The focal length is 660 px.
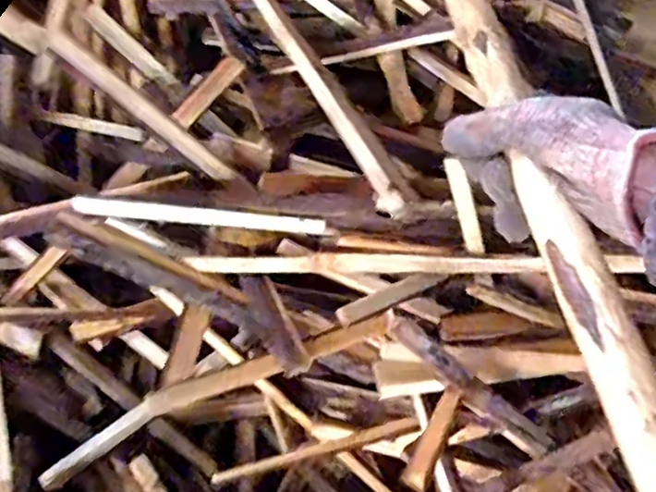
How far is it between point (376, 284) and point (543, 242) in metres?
0.376

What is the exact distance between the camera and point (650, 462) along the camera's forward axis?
0.902 feet

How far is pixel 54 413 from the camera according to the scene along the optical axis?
81.6cm

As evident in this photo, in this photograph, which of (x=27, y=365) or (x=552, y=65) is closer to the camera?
(x=27, y=365)

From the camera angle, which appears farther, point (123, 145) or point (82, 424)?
point (123, 145)

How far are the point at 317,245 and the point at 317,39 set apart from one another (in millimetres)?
368

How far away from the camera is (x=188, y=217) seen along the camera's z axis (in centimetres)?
72.1

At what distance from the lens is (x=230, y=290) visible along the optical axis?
2.420 feet

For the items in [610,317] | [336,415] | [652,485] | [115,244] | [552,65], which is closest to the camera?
[652,485]

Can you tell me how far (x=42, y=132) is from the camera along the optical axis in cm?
96.2

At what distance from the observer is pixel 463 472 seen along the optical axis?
792 millimetres

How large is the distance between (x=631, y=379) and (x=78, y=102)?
37.11 inches

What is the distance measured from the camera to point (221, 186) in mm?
757

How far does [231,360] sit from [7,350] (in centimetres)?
28.2

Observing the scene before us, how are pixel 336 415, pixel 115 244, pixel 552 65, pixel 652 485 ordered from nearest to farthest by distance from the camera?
pixel 652 485 → pixel 115 244 → pixel 336 415 → pixel 552 65

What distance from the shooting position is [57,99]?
3.338ft

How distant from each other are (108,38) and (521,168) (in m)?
0.792

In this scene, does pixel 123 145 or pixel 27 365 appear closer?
pixel 27 365

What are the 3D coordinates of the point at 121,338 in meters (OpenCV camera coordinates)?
(-0.260, 0.116, 0.836)

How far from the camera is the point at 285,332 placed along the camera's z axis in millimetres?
693

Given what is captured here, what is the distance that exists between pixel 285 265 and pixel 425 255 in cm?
14.9

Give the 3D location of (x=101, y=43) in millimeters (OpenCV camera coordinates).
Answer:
(-339, -302, 992)

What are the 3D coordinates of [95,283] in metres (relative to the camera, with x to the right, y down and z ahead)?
(-0.314, 0.051, 0.896)
